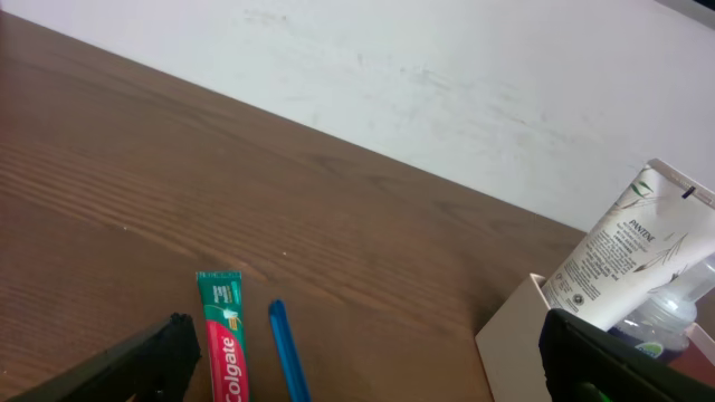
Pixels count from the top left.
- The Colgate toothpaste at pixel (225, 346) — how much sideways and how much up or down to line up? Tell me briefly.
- Jog 0.088 m to the left and 0.113 m down.
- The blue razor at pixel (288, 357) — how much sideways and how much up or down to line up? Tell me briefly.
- Jog 0.053 m to the left and 0.140 m down.
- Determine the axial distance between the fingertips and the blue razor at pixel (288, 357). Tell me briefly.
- Still 0.110 m.
